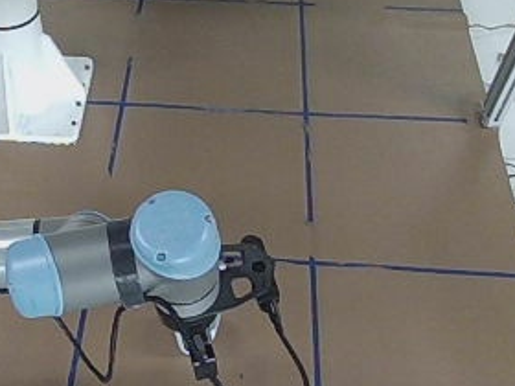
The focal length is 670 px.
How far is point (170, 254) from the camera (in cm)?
57.6
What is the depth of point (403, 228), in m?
1.286
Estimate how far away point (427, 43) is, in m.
1.621
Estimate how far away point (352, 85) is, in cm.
152.1
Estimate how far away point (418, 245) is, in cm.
126.7
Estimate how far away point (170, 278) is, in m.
0.605
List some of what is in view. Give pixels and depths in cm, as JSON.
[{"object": "white pedestal column", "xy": [17, 85], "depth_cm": 137.0}]
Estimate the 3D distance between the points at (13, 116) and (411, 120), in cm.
84.4
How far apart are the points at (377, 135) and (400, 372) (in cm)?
55.9
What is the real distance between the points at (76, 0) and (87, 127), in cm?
46.3
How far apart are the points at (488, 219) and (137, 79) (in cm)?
80.3
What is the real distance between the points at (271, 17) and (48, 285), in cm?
129.0
